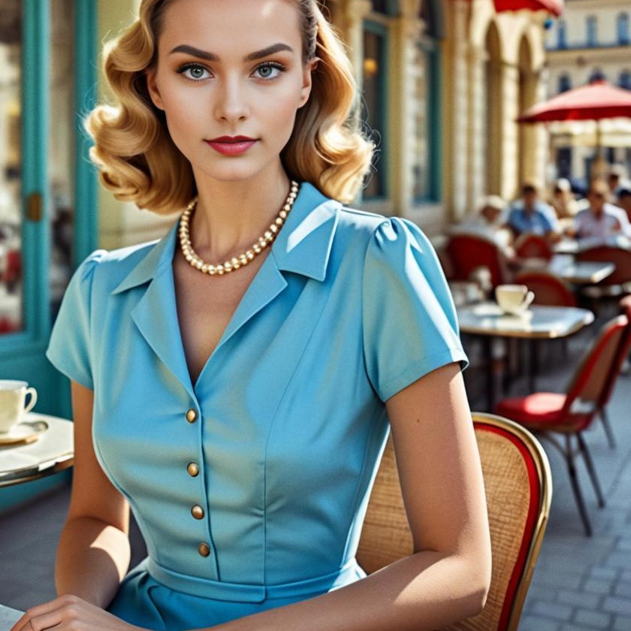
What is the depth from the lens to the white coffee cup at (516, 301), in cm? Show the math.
Edges: (495, 297), (534, 297)
Actual span across the line of sight ≈ 21.8 cm
Apparent span = 534 - 495 = 39 px
Focal length ≈ 950 px
Depth = focal length × actual span / apparent span = 950 × 21.8 / 39 = 531.0 cm
